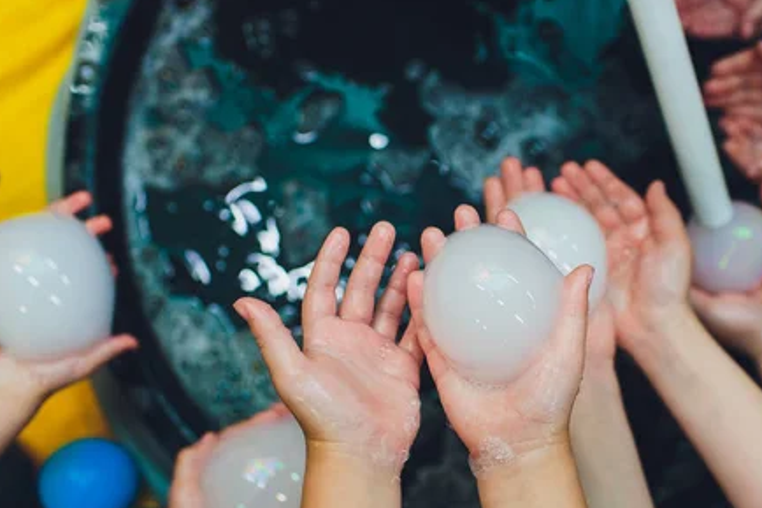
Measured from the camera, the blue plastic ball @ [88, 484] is 28.8 in away.
